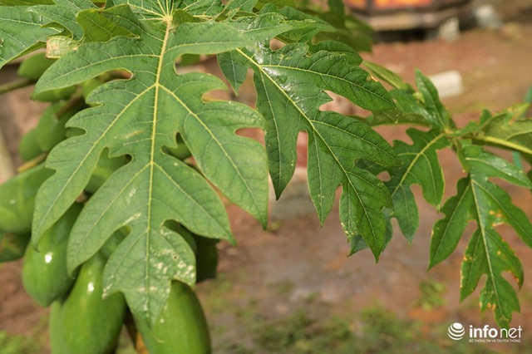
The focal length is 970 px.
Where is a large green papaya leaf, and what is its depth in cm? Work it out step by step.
Location: (325, 130)
Opposite edges: (258, 14), (383, 247)
Span in pixels = sqrt((383 - 258)**2 + (247 - 14)**2) = 264 px
Actual span ~ 34.2 cm
Depth = focal length * actual span / span in pixels = 970 * 34.2 / 264 = 125.7 cm
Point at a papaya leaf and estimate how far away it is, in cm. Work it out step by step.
Location: (145, 142)
Opposite edges: (140, 317), (163, 2)
Span in pixels = sqrt((163 - 140)**2 + (317 - 2)**2) = 316 px
Actual span ~ 37.5 cm
Depth = focal length * actual span / span in pixels = 970 * 37.5 / 316 = 115.1 cm
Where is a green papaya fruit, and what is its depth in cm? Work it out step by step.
Location: (50, 261)
Opposite edges: (37, 302), (75, 203)
Span in pixels = sqrt((75 - 37)**2 + (302 - 203)**2) = 106 px
Actual span ~ 17.1 cm
Depth = focal length * actual span / span in pixels = 970 * 17.1 / 106 = 156.5 cm
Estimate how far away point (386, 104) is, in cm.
127.1
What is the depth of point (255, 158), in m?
1.13
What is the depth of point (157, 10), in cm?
134.4
